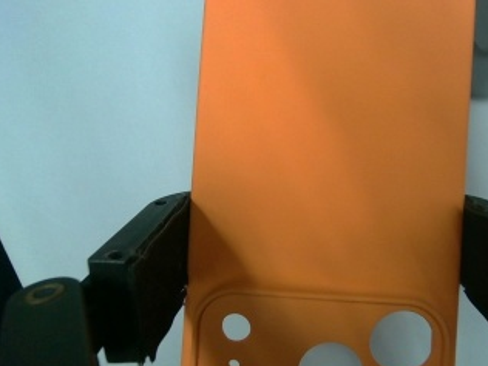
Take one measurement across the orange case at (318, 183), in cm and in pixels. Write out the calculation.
Real span ~ 6.5 cm
Endpoints: (194, 177), (463, 192)
Apparent span = sqrt((463 - 194)**2 + (192 - 177)**2) = 269 px
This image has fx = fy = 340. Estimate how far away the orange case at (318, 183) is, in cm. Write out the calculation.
Distance from the camera = focal length * real span / apparent span = 340 * 6.5 / 269 = 8.2 cm
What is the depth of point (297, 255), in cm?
7.9
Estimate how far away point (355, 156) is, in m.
0.079
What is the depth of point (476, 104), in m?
0.152
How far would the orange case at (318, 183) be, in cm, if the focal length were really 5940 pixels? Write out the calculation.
Distance from the camera = focal length * real span / apparent span = 5940 * 6.5 / 269 = 143.5 cm
